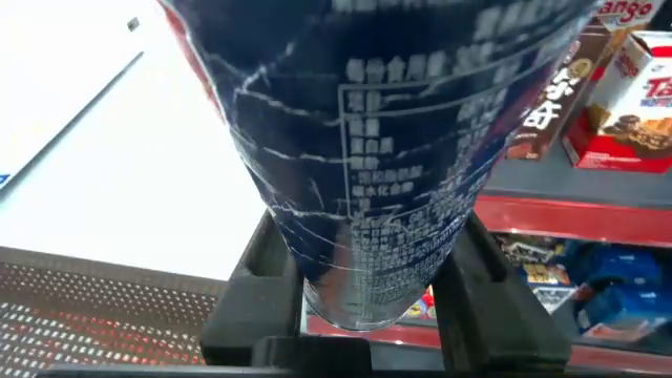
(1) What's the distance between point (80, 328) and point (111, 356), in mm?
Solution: 51 mm
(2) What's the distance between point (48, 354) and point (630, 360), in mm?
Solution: 825 mm
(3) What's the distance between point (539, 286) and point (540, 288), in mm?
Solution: 6 mm
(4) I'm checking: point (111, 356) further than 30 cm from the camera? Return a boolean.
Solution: true
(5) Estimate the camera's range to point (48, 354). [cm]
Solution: 37.2 cm
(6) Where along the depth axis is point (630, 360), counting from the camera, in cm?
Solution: 55.7 cm
